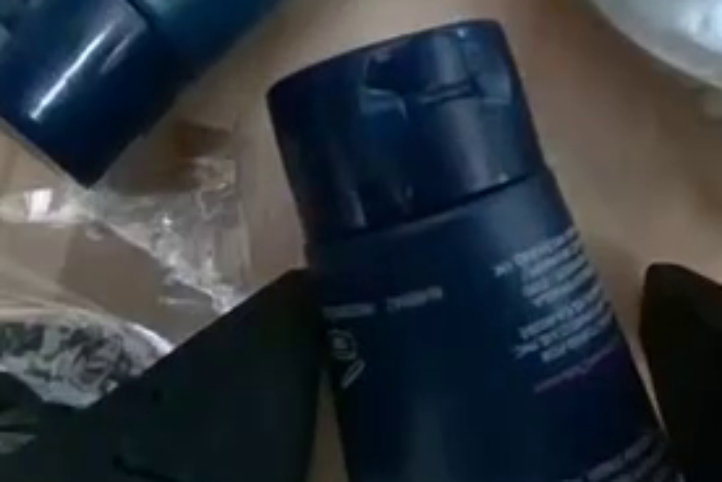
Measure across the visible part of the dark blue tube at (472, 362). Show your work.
True size ≈ 3.1 cm
Opposite edges: (337, 417), (612, 307)
Apparent size = √((612 - 337)² + (417 - 307)²) = 296 px
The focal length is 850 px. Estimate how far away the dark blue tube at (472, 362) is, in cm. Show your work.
Depth = focal length × true size / apparent size = 850 × 3.1 / 296 = 8.9 cm
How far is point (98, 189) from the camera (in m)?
0.104
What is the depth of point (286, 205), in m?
0.104
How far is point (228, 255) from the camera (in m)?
0.103
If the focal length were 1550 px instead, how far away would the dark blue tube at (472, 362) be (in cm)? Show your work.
Depth = focal length × true size / apparent size = 1550 × 3.1 / 296 = 16.2 cm
